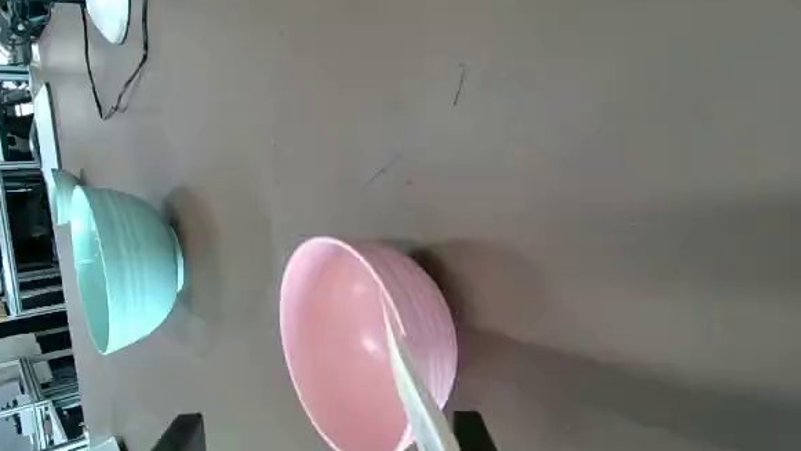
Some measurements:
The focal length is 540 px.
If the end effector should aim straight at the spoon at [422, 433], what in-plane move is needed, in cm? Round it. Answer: right 3 centimetres, down 1 centimetre
